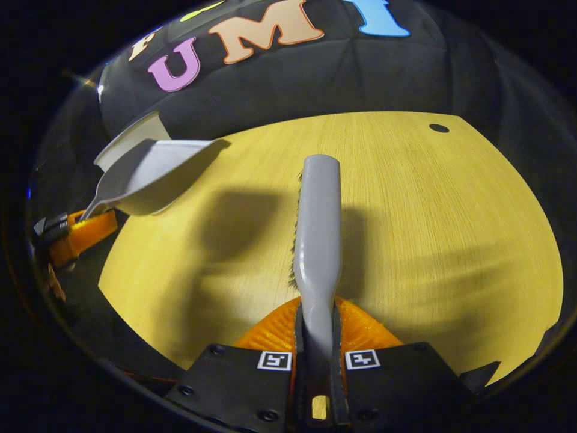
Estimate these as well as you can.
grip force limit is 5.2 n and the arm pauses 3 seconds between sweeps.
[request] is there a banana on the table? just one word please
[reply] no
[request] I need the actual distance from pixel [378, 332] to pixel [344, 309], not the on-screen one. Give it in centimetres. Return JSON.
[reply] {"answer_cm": 2.9}
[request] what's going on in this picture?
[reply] a fisheye view of a black and orange gripper holding a grey brush over a light wooden tabletop, with a grey dustpan-like scoop off to the left and colourful letters on a dark backdrop.
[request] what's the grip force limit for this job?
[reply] the grip force limit is 5.2 n.
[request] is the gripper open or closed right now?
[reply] closed on a grey handle
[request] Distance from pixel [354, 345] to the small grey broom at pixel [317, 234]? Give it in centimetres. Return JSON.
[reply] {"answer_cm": 7.4}
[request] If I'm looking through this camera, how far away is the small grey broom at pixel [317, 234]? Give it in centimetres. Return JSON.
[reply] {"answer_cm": 11.6}
